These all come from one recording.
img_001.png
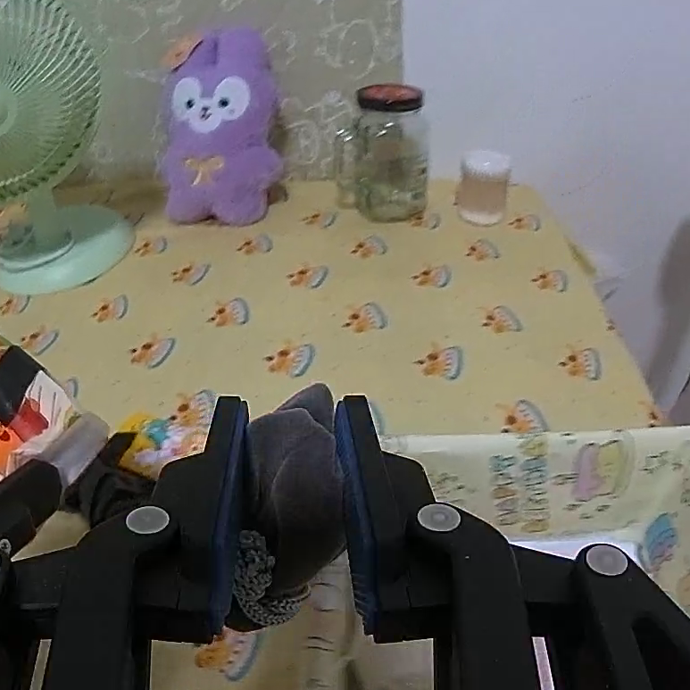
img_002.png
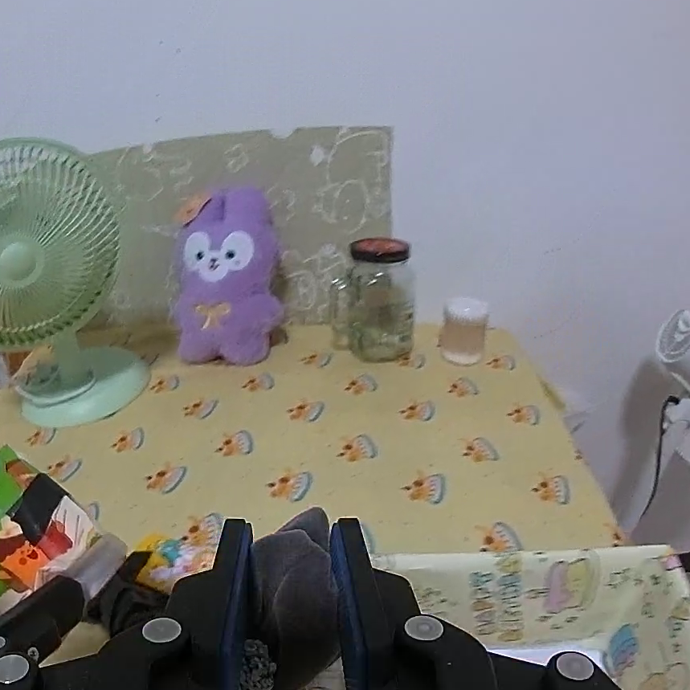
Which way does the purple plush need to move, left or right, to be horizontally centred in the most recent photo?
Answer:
right
